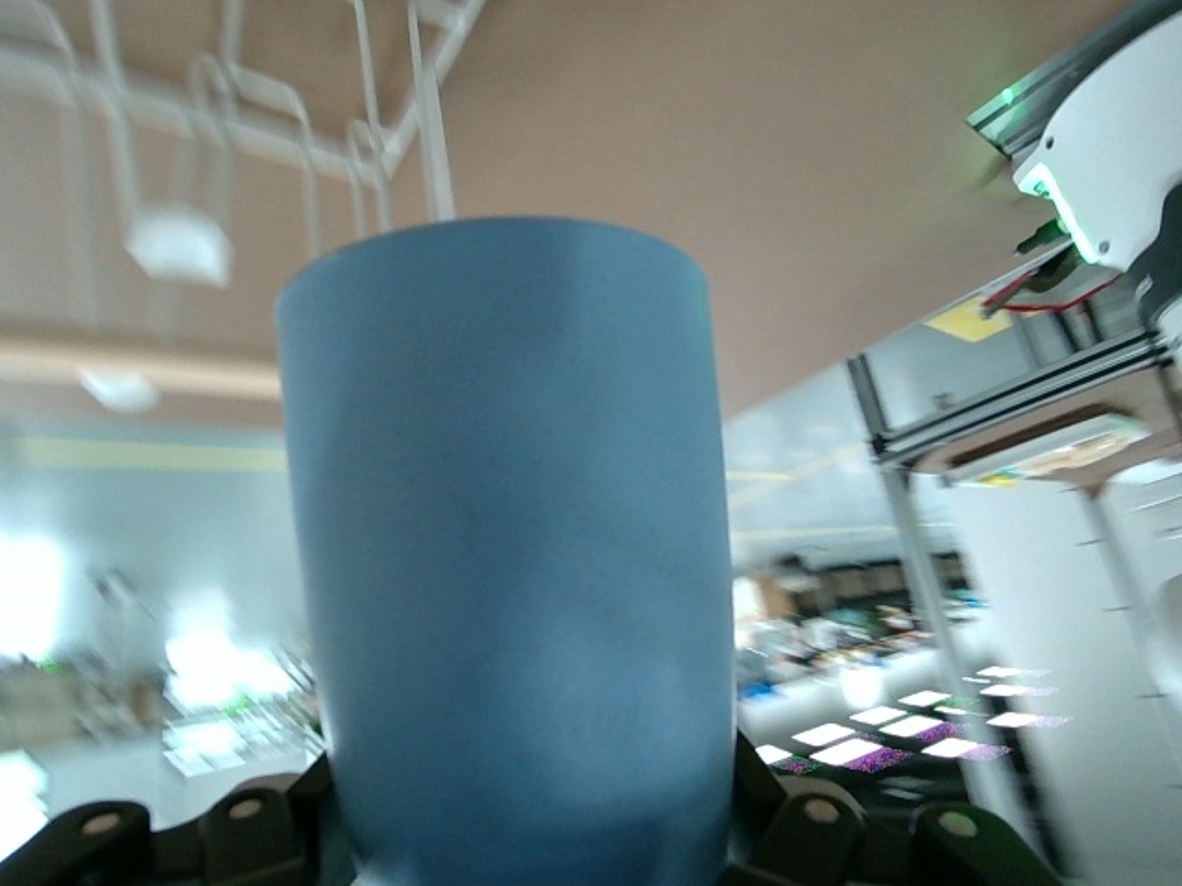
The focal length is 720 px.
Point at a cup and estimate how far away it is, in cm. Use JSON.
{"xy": [508, 554], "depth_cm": 9.7}
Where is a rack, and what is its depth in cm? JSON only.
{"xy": [241, 111], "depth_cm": 33.0}
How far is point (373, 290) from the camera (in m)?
0.098
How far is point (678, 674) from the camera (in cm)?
10.8
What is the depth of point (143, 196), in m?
0.367
